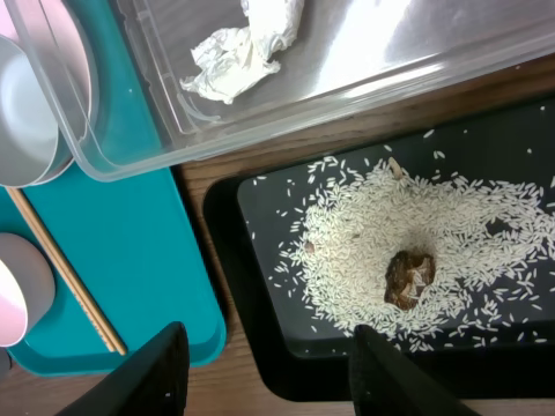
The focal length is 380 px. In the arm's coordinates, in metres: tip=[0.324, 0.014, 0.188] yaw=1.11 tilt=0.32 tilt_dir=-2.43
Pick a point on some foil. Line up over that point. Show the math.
Foil: at (236, 51)
Going straight down, the gripper lands at: (346, 177)
Offset right in the picture ≈ -0.072 m
Offset up in the picture ≈ 0.084 m
Picture right, in the arm's axes = (cos(yaw), sin(yaw)) = (cos(1.11), sin(1.11)) = (0.445, 0.896)
Picture up, in the arm's axes = (-sin(yaw), cos(yaw)) = (-0.896, 0.445)
Move = offset right × picture right + offset up × picture up = -0.072 × (0.445, 0.896) + 0.084 × (-0.896, 0.445) = (-0.107, -0.027) m
New position = tip + move = (0.324, 0.014) + (-0.107, -0.027) = (0.217, -0.013) m
Distance to move = √((-0.107)² + (-0.027)²) = 0.110 m
Lined up before moving (within 0.02 m)? 0.110 ≥ 0.02, so no
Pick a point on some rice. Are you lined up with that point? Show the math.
Rice: at (479, 231)
Going straight down, the gripper lands at: (346, 177)
Offset right in the picture ≈ 0.092 m
Offset up in the picture ≈ -0.029 m
Picture right, in the arm's axes = (cos(yaw), sin(yaw)) = (cos(1.11), sin(1.11)) = (0.445, 0.896)
Picture up, in the arm's axes = (-sin(yaw), cos(yaw)) = (-0.896, 0.445)
Move = offset right × picture right + offset up × picture up = 0.092 × (0.445, 0.896) + (-0.029) × (-0.896, 0.445) = (0.067, 0.070) m
New position = tip + move = (0.324, 0.014) + (0.067, 0.070) = (0.391, 0.084) m
Distance to move = √(0.067² + 0.070²) = 0.097 m
Lined up (within 0.02 m)? 0.097 ≥ 0.02, so no
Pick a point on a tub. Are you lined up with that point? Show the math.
Tub: at (363, 81)
Going straight down, the gripper lands at: (346, 177)
Offset right in the picture ≈ 0.007 m
Offset up in the picture ≈ 0.066 m
Picture right, in the arm's axes = (cos(yaw), sin(yaw)) = (cos(1.11), sin(1.11)) = (0.445, 0.896)
Picture up, in the arm's axes = (-sin(yaw), cos(yaw)) = (-0.896, 0.445)
Move = offset right × picture right + offset up × picture up = 0.007 × (0.445, 0.896) + 0.066 × (-0.896, 0.445) = (-0.056, 0.036) m
New position = tip + move = (0.324, 0.014) + (-0.056, 0.036) = (0.268, 0.050) m
Distance to move = √((-0.056)² + 0.036²) = 0.067 m
Lined up (within 0.02 m)? 0.067 ≥ 0.02, so no
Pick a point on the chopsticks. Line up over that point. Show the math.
Chopsticks: at (67, 279)
Going straight down, the gripper lands at: (346, 177)
Offset right in the picture ≈ -0.274 m
Offset up in the picture ≈ -0.128 m
Picture right, in the arm's axes = (cos(yaw), sin(yaw)) = (cos(1.11), sin(1.11)) = (0.445, 0.896)
Picture up, in the arm's axes = (-sin(yaw), cos(yaw)) = (-0.896, 0.445)
Move = offset right × picture right + offset up × picture up = -0.274 × (0.445, 0.896) + (-0.128) × (-0.896, 0.445) = (-0.007, -0.302) m
New position = tip + move = (0.324, 0.014) + (-0.007, -0.302) = (0.317, -0.288) m
Distance to move = √((-0.007)² + (-0.302)²) = 0.302 m
Lined up before moving (within 0.02 m)? 0.302 ≥ 0.02, so no
